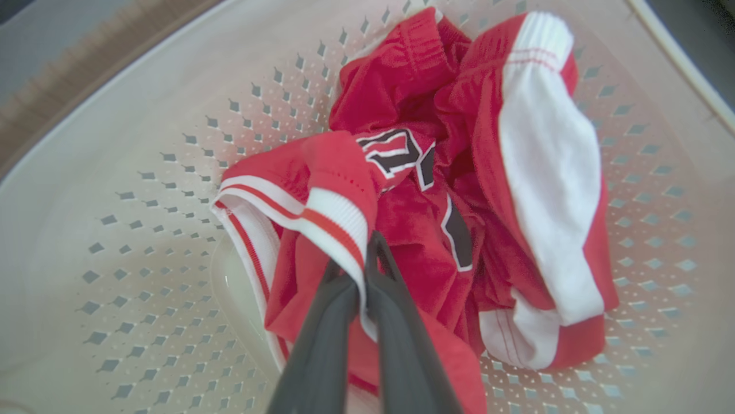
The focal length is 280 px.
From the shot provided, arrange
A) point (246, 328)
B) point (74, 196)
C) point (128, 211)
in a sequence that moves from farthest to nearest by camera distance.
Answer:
point (246, 328) → point (128, 211) → point (74, 196)

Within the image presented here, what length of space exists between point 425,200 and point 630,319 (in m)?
0.12

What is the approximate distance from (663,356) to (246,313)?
9.41 inches

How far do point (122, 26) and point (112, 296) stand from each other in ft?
0.38

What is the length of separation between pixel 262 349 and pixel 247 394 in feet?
0.11

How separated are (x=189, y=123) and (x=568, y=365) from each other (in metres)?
0.22

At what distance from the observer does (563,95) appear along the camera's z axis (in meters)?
0.09

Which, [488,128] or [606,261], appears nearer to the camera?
[488,128]

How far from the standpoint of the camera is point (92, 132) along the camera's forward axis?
0.297 feet

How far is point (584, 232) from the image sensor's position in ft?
0.36

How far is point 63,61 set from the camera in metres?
0.07

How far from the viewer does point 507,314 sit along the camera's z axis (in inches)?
6.24

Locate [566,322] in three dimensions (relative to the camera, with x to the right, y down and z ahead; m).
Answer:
(0.098, 0.061, 0.135)

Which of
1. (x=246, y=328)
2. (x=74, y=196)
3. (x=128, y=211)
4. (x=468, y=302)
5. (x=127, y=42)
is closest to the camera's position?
(x=127, y=42)

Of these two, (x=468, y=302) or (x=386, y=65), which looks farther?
(x=468, y=302)

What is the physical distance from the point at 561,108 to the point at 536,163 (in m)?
0.02

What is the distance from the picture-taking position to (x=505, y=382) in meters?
0.16

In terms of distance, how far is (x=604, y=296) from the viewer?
0.13 meters

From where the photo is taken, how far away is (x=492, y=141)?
0.339 feet

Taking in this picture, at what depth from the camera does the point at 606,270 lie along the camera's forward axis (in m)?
0.13

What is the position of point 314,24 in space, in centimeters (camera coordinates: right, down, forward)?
(-2.3, -7.5, 11.9)

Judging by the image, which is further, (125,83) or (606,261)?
(606,261)

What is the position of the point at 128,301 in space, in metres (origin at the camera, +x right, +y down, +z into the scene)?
(-0.118, 0.050, 0.132)
